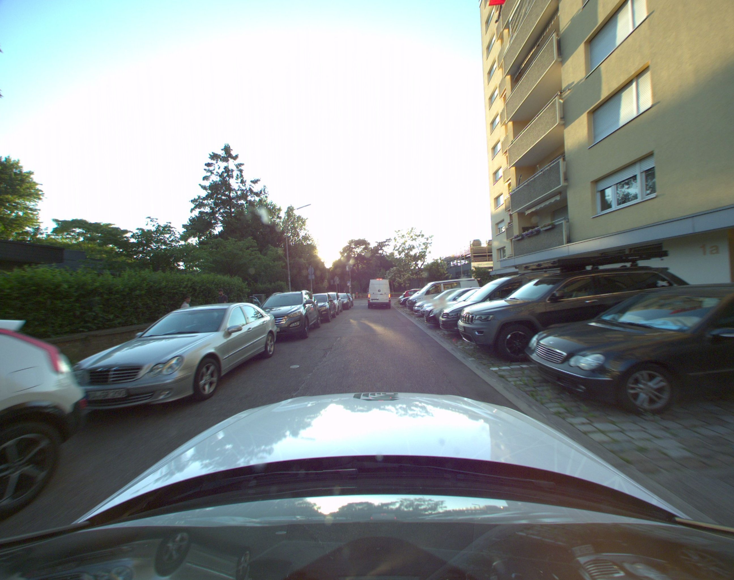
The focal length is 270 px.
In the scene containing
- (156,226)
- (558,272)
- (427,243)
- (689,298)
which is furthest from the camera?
(427,243)

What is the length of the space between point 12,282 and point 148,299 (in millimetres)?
3318

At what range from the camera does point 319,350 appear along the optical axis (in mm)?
7266

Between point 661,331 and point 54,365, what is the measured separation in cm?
650

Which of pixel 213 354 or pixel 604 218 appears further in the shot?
pixel 604 218

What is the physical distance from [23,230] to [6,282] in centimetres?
5143

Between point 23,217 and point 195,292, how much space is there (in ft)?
158

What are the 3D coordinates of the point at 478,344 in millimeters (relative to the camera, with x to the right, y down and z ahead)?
(2467, 1289, 6361)

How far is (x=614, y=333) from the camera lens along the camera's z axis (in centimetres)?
368

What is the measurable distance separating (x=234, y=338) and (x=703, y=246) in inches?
468

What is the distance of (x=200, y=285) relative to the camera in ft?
40.3

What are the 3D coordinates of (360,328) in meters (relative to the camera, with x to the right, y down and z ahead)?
(-0.47, 1.63, 11.36)

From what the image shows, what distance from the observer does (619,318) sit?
415cm

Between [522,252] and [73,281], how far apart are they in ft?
60.9

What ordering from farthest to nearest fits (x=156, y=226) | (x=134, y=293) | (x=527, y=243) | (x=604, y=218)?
(x=527, y=243) > (x=156, y=226) > (x=604, y=218) > (x=134, y=293)

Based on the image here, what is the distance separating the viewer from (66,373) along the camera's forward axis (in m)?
2.50

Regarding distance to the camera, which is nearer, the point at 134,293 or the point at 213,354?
the point at 213,354

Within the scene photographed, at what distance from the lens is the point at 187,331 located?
183 inches

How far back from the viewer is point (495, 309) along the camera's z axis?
5813 millimetres

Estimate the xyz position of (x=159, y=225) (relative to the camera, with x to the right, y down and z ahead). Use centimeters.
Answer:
(-1037, -305, 1340)

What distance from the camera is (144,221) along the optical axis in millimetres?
14176

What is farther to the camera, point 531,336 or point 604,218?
point 604,218

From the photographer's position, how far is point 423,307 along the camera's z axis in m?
13.5
